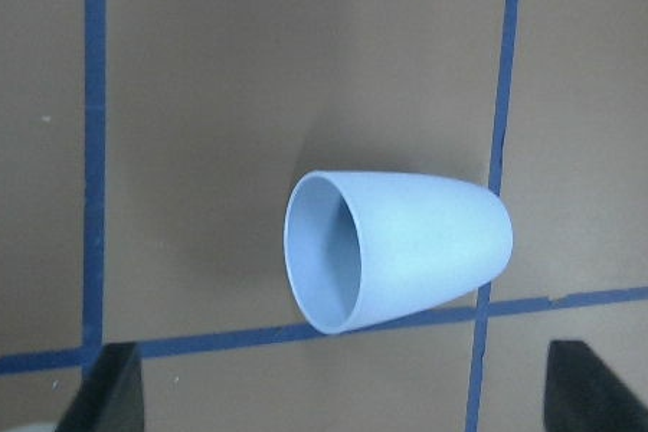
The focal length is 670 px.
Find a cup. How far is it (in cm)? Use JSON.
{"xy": [383, 245], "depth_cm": 28.6}
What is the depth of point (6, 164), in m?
0.290
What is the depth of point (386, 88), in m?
0.365
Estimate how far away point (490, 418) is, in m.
0.417
